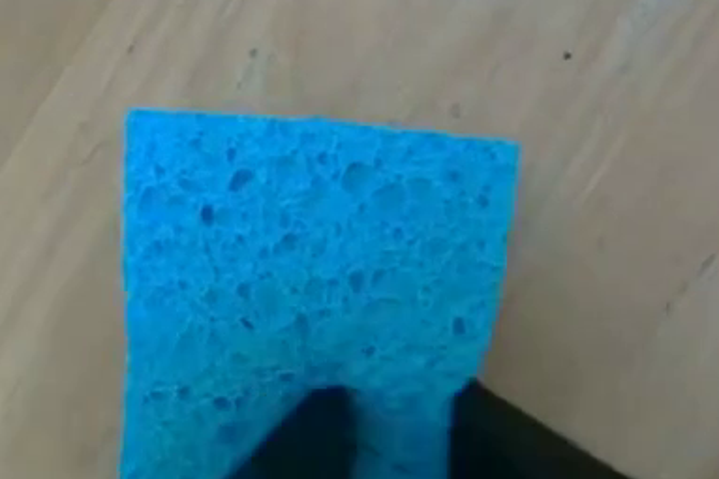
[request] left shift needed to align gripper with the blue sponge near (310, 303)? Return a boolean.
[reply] True
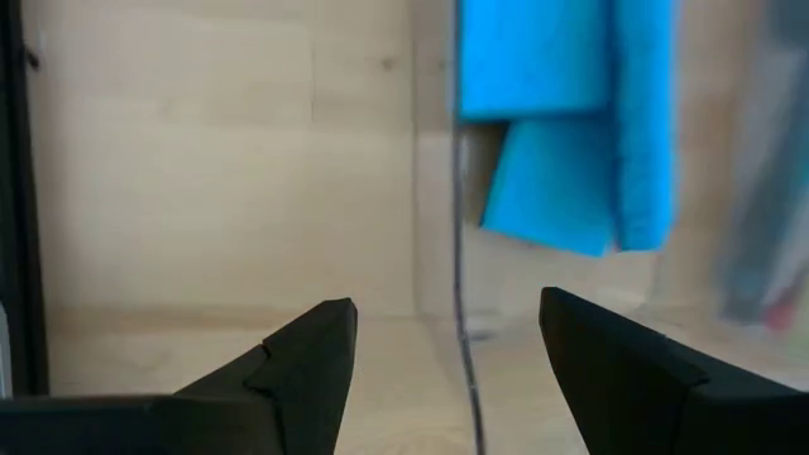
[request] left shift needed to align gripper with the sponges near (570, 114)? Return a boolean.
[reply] False
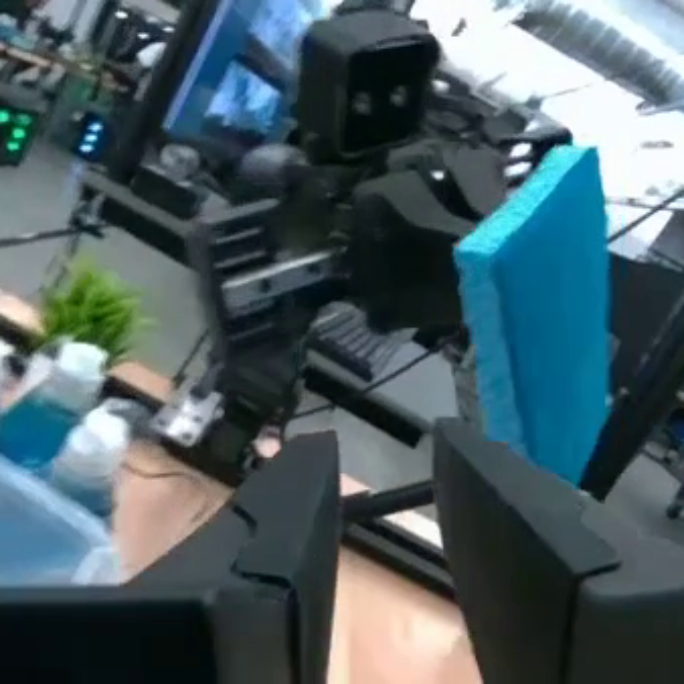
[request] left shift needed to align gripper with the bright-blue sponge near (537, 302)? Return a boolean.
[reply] False
